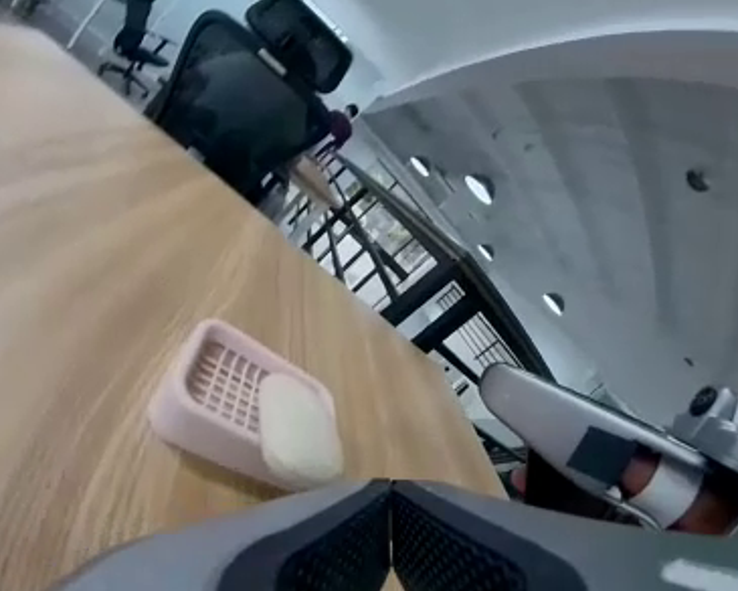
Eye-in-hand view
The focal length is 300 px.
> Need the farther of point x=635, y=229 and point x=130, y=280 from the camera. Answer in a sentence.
Point x=635, y=229 lies farther out.
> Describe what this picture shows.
A tilted view from above a gripper shows a pink soap dish with a white bar of soap leaning on it on a wooden table, with office chairs, a black railing and ceiling lights in the background.
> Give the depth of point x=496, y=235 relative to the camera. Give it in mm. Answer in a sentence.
I'd estimate 6400 millimetres.
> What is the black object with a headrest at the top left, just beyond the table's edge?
It is a black office chair.
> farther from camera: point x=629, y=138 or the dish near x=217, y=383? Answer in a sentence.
I'd go with point x=629, y=138.
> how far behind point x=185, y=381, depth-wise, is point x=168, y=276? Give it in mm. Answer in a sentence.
It's 92 millimetres deeper.
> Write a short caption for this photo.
Soap and a pink dish on a wooden table
